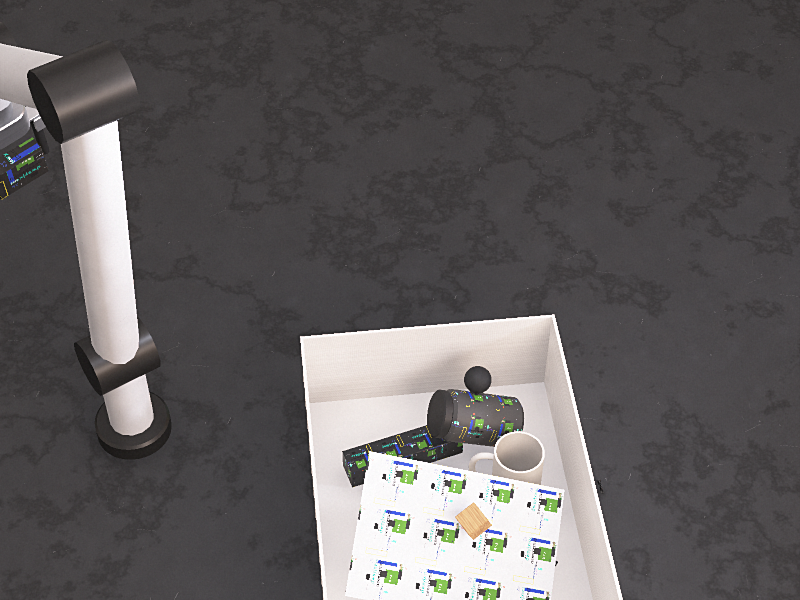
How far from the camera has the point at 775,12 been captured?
3071 millimetres

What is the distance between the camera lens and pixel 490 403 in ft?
7.430

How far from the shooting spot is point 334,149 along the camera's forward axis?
2.798m

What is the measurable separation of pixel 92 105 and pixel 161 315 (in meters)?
0.889

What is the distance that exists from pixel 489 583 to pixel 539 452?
22.7cm

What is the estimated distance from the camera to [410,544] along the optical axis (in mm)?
2107

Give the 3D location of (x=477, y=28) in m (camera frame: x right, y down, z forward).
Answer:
(0.160, -0.561, 3.035)

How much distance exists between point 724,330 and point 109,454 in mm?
1048

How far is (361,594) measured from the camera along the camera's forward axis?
2.074 metres

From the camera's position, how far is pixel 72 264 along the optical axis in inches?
102.55

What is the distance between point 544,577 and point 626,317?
1.878 feet

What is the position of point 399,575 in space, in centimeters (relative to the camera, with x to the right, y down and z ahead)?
(-0.1, 39.2, 209.2)

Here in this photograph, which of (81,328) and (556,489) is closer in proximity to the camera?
(556,489)

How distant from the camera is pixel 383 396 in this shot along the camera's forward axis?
2411 millimetres

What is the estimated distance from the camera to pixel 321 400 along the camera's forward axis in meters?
2.400

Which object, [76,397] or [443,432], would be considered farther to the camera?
[76,397]

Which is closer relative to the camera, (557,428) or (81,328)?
(557,428)

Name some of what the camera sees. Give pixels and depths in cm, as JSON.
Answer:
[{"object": "jar", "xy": [473, 417], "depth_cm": 224.5}]
